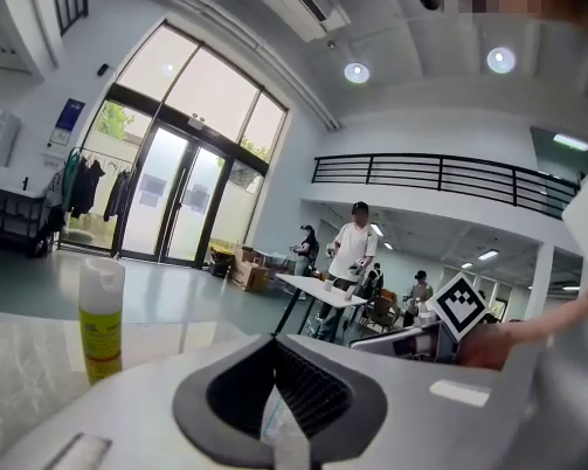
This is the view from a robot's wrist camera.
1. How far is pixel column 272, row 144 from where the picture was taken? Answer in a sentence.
Pixel column 272, row 144 sits about 407 centimetres away.
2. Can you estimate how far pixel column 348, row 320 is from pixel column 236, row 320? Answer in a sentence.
I get 207 centimetres.
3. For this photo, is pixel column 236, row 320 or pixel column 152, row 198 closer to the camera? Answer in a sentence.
Pixel column 236, row 320 is closer to the camera.
